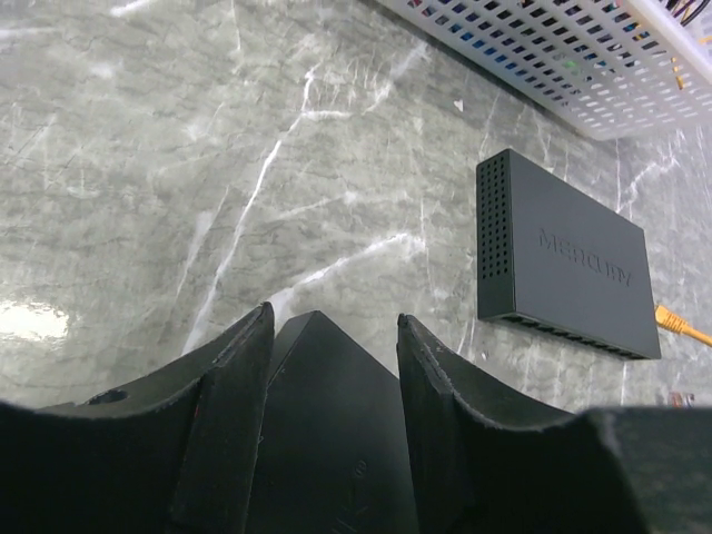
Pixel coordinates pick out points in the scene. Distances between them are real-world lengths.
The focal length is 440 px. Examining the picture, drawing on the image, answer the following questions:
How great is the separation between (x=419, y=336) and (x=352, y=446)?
0.058m

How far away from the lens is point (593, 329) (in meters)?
0.256

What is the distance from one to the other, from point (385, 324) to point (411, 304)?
2.0cm

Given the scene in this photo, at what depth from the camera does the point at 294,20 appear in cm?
21.7

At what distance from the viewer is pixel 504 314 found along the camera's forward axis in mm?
226

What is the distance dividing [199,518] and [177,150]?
134mm

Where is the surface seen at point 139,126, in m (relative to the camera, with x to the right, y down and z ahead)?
(-0.080, -0.054, 0.162)

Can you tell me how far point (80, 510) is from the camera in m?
0.050

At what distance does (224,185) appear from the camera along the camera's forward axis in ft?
0.574

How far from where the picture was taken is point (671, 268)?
0.409 metres

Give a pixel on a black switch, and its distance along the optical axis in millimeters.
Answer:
(326, 435), 147 millimeters

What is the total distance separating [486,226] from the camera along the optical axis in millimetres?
252

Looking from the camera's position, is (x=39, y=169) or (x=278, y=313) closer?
(x=39, y=169)

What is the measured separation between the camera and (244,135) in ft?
0.610

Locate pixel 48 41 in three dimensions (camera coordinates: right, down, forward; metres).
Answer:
(-0.107, -0.080, 0.151)

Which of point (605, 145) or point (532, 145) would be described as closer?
point (532, 145)

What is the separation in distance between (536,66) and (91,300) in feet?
0.941

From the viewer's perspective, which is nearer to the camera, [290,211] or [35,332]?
[35,332]
